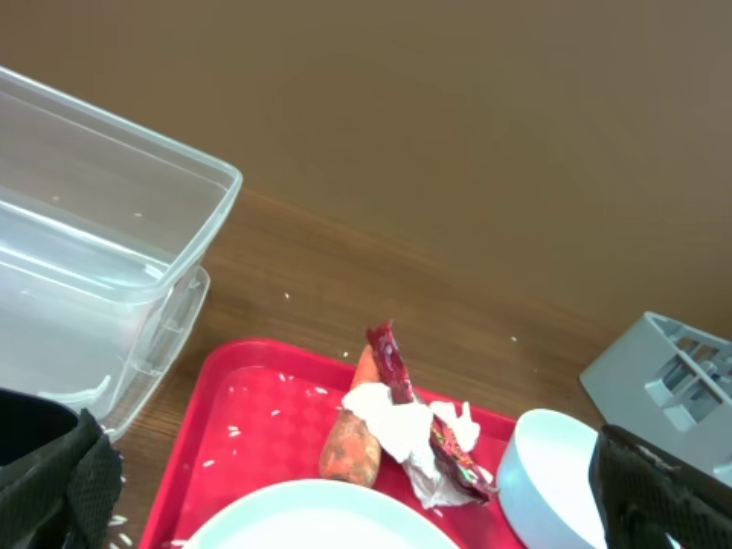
How far is the spot at [508, 278] to the spot at [488, 314] in centimeters? Round it. Use a full sentence.
=> The distance of the spot at [508, 278] from the spot at [488, 314] is about 11 cm.
Identify the one closer to the camera: the spot at [651, 516] or the spot at [488, 314]. Use a full sentence.
=> The nearer to the camera, of the spot at [651, 516] and the spot at [488, 314], is the spot at [651, 516].
What distance is the spot at [587, 99] from the camera at in centimeters? Round it. Use a full sentence.
=> The range from the camera to the spot at [587, 99] is 56 cm.
From this vantage point, how far off is the spot at [508, 278] in centimeters? Round it. Use a full sentence.
=> From the lens, the spot at [508, 278] is about 68 cm away.
I'd like the distance from the camera to the spot at [206, 90]. Measure in centimeters. Round it. Use a full sentence.
=> From the viewpoint of this photo, the spot at [206, 90] is 53 cm away.
